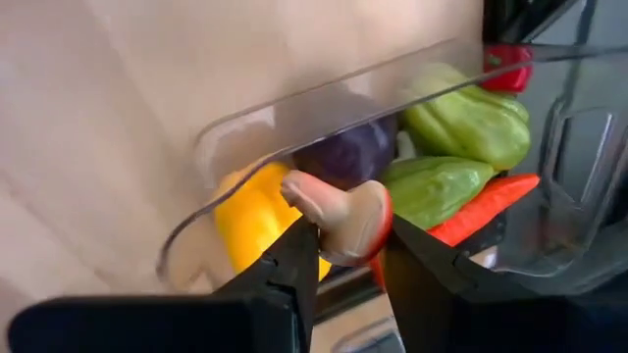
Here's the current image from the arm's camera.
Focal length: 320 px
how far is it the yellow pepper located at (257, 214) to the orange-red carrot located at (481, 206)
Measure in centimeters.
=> Around 16.0 cm.
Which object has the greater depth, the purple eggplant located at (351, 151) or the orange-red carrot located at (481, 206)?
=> The orange-red carrot.
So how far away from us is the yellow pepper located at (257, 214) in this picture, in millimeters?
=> Around 188 mm.
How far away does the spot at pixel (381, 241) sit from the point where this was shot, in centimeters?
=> Around 9.4 cm.
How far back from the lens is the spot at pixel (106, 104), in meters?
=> Around 0.187 m.
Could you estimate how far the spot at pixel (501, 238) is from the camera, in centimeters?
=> Around 34.4 cm.
